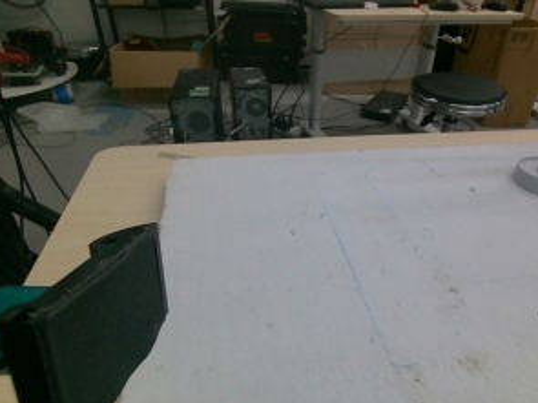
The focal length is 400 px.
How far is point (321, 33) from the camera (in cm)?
167.0
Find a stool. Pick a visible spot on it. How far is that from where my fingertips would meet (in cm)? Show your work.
Where the fingertips would meet: at (347, 245), depth ≈ 11.4 cm
Stool: at (456, 95), depth ≈ 124.7 cm
Ahead = object depth - fingertip depth = 124.7 - 11.4 = 113.3 cm
Right of the fingertips ≈ 44.2 cm
Down from the fingertips ≈ -39.7 cm
Straight-line distance = √(ahead² + right² + down²) = √(113.3² + 44.2² + (-39.7)²) = 127.9 cm
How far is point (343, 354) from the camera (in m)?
0.214
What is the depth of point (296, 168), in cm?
38.7
